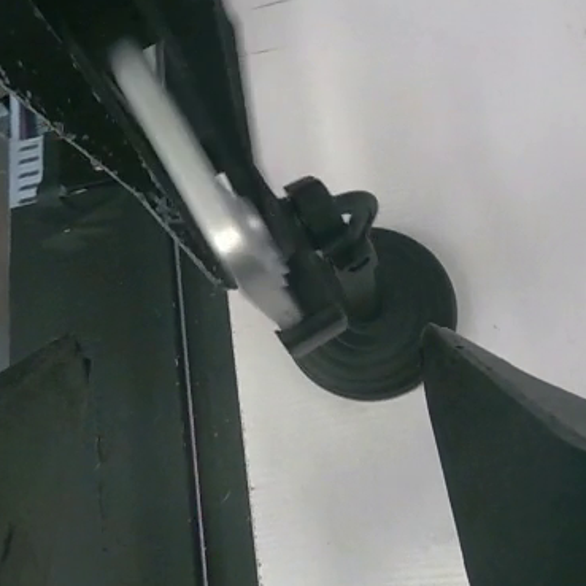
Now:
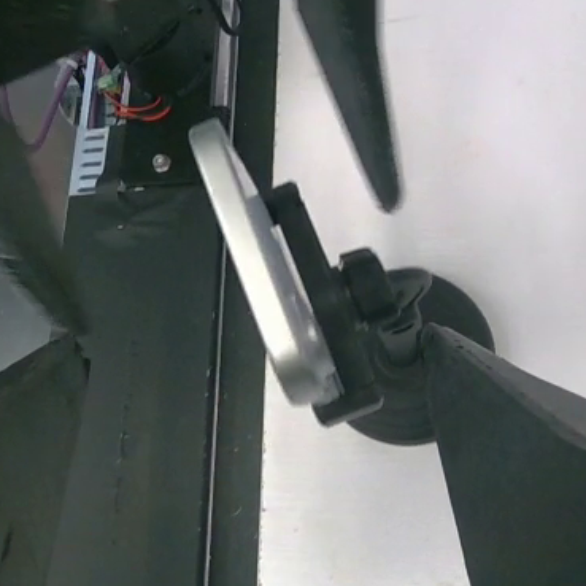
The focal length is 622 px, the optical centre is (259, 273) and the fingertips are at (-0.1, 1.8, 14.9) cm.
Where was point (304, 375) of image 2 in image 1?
[255, 267]
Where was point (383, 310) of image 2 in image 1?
[333, 230]
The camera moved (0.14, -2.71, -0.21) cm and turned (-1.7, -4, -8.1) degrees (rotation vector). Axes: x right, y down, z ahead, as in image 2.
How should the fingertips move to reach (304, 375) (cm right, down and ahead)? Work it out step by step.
In image 1: (255, 267)
Lens distortion: small
Corrected for the turn = (255, 267) rotated by (1.7, 4, 8.1) degrees = (301, 251)
Parallax in y = 251 - 375 = -124 px
Pixels from centre = 251 - 273 = -22 px
Depth = (focal length * move down - pixels from centre * move ahead) / parallax = (622 * (-2.71) - (-22) * (-0.21)) / (-124) = (-1685.62 - 4.62) / (-124) = -1690.24 / (-124) = 13.6 cm
Right of the camera = (x - centre x) * depth / focal length = (304 - 259) * 13.6 / 622 = 1.0 cm
Down from the camera = (y - centre y) * depth / focal length = (375 - 273) * 13.6 / 622 = 2.2 cm
From the fingertips = (right, down, depth) - fingertips = (1.0, 2.2, 13.6) - (-0.1, 1.8, 14.9) = (1.1, 0.4, -1.3) cm
If I closed now, would that point be between the fingertips? yes
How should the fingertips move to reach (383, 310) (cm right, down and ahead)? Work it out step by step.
In image 1: (333, 230)
Lens distortion: small
Corrected for the turn = (333, 230) rotated by (1.7, 4, 8.1) degrees = (384, 225)
Parallax in y = 225 - 310 = -85 px
Pixels from centre = 225 - 273 = -48 px
Depth = (focal length * move down - pixels from centre * move ahead) / parallax = (622 * (-2.71) - (-48) * (-0.21)) / (-85) = (-1685.62 - 10.08) / (-85) = -1695.7 / (-85) = 19.9 cm
Right of the camera = (x - centre x) * depth / focal length = (383 - 259) * 19.9 / 622 = 4.0 cm
Down from the camera = (y - centre y) * depth / focal length = (310 - 273) * 19.9 / 622 = 1.2 cm
From the fingertips = (right, down, depth) - fingertips = (4.0, 1.2, 19.9) - (-0.1, 1.8, 14.9) = (4.1, -0.6, 5.0) cm
If I closed now, would that point be between the fingertips? no
